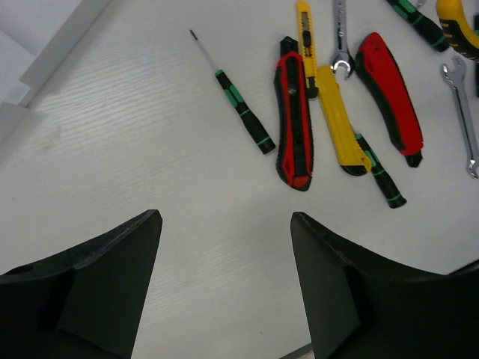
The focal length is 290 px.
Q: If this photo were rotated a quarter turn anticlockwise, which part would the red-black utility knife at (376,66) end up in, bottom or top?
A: top
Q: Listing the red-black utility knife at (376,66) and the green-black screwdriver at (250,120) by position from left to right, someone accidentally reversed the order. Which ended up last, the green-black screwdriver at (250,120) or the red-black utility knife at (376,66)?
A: the green-black screwdriver
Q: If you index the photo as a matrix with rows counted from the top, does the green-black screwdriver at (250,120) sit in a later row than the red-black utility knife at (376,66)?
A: yes
